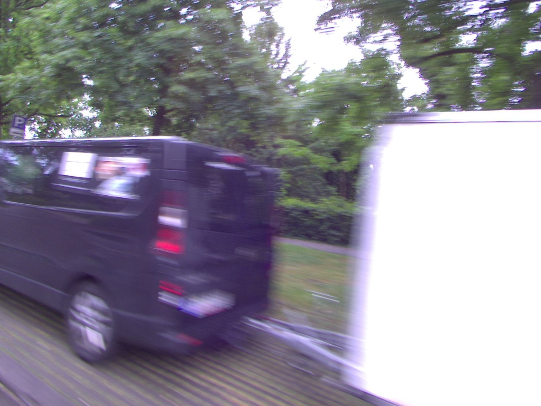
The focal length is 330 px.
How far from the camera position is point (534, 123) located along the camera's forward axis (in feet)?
5.26

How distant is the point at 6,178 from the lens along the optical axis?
12.6 feet

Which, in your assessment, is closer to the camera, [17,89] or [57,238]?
[57,238]

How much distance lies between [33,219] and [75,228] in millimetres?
810

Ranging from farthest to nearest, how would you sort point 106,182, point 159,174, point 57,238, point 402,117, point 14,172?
1. point 14,172
2. point 57,238
3. point 106,182
4. point 159,174
5. point 402,117

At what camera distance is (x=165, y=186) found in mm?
2478

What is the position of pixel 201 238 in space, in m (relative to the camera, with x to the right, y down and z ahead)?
(-0.55, 0.27, 2.65)

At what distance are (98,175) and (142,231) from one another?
0.76m

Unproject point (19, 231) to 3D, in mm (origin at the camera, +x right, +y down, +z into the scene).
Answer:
(-2633, 291, 3430)

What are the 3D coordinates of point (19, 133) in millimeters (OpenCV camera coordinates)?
(-8166, -2163, 10704)

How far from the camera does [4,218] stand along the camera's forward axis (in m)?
3.60

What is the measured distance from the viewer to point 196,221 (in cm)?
259

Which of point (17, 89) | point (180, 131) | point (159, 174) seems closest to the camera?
point (159, 174)

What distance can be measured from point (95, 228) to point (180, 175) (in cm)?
91

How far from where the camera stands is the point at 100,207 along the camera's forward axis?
2832 mm

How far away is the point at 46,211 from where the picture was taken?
323cm

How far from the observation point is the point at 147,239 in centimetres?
249

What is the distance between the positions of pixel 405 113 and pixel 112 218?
7.45 ft

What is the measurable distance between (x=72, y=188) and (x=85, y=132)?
3613cm

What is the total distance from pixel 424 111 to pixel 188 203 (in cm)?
173

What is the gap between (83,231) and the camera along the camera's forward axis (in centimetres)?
289

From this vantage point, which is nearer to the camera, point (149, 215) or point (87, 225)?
point (149, 215)

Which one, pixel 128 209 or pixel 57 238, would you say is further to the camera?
pixel 57 238
